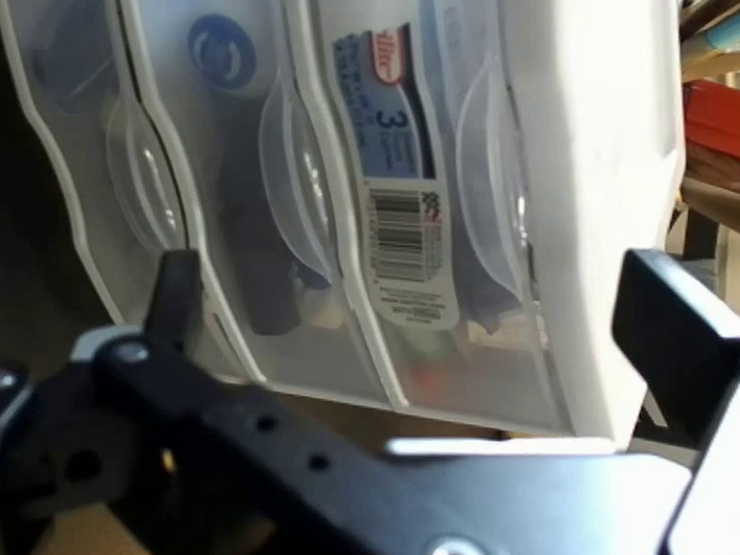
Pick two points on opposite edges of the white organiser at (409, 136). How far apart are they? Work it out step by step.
Real size ≈ 25.1 cm
Edges: (40, 136), (680, 136)
Apparent size = 680 - 40 = 640 px
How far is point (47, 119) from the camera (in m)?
0.253
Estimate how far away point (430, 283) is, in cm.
19.6
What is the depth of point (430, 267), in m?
0.194
